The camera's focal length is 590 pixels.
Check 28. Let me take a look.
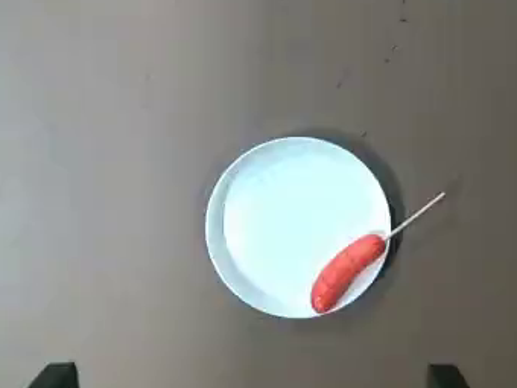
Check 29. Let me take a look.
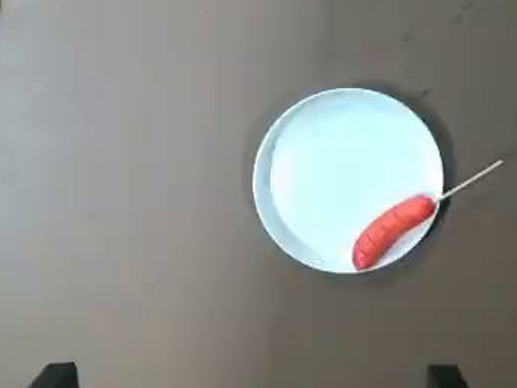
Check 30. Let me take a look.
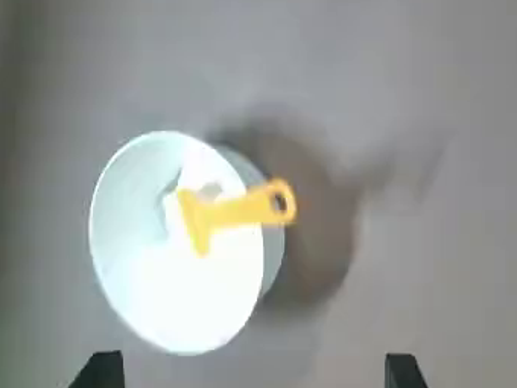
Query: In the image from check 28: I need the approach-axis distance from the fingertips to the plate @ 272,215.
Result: 43.9 cm
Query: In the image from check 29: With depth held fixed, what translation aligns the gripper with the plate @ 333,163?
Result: Right by 5.0 cm / up by 0.5 cm
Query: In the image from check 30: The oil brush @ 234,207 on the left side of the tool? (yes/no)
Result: Yes
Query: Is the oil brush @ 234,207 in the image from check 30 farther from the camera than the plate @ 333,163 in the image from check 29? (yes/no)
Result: No
